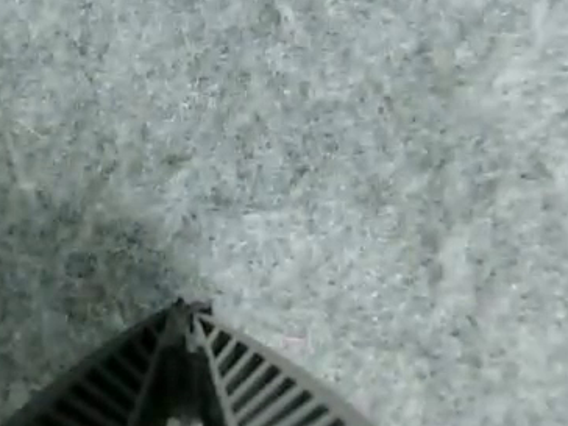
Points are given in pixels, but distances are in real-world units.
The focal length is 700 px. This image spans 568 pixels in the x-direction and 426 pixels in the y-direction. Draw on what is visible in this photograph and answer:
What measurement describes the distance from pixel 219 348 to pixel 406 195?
4.6 centimetres

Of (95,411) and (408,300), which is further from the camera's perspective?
(408,300)

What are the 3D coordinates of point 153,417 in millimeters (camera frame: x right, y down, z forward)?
(-20, 31, 105)

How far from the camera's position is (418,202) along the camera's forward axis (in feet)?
0.439

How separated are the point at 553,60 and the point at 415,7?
0.027 m

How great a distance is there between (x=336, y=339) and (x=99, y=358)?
0.045m

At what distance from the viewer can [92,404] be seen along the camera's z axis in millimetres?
101

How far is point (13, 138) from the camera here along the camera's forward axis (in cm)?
13.0

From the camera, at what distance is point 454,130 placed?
135mm

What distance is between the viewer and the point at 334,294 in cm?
13.2

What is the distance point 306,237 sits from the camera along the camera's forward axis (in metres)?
0.132

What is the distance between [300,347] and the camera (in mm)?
131

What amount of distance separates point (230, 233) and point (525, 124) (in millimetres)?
59

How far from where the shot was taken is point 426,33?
5.35 inches

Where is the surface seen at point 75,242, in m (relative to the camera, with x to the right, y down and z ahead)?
(-0.039, 0.006, 0.130)

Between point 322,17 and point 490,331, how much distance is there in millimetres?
66

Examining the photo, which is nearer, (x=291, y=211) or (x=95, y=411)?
(x=95, y=411)

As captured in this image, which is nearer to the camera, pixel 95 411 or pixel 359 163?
pixel 95 411

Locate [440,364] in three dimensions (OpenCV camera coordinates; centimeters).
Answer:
(2.9, 2.8, 13.2)

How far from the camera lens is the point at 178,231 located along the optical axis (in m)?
0.131

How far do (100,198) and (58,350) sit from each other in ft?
0.097
